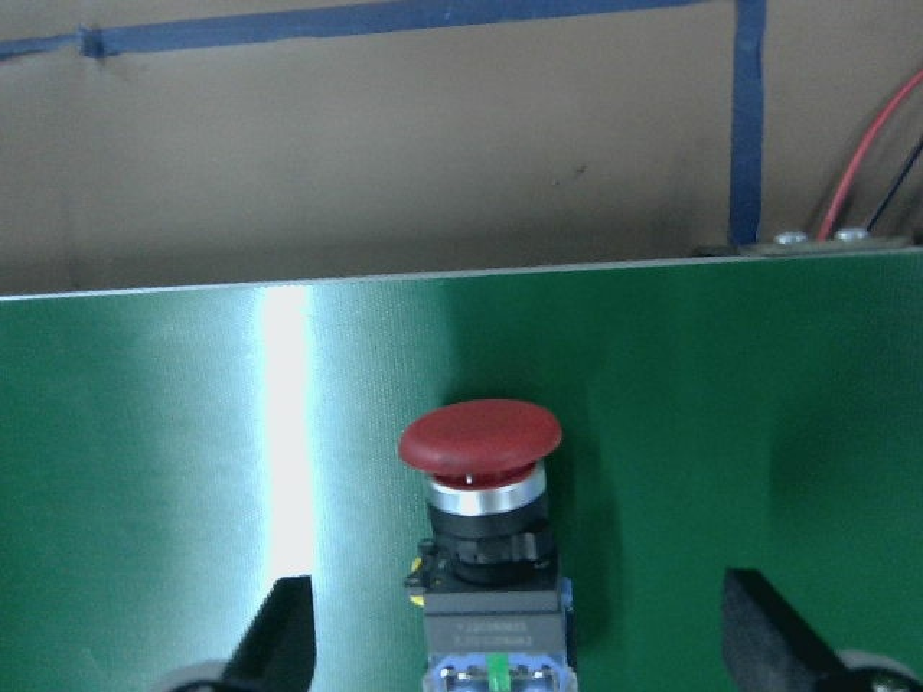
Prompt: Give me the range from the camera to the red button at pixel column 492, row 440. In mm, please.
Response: It's 158 millimetres away.

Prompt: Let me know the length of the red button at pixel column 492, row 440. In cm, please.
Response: I'd guess 3.9 centimetres.

